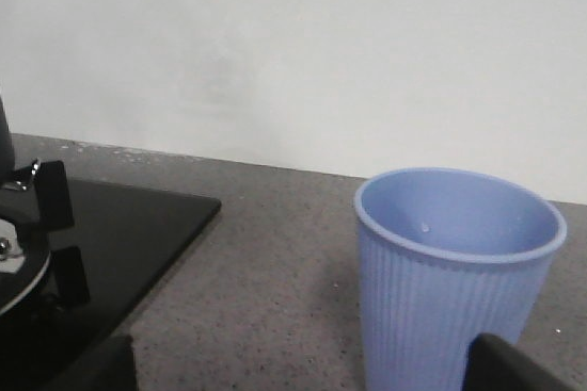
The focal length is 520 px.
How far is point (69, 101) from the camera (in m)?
0.536
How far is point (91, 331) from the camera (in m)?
0.289
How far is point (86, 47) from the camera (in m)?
0.504
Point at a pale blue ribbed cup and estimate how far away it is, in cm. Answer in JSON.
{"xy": [435, 305], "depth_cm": 19.3}
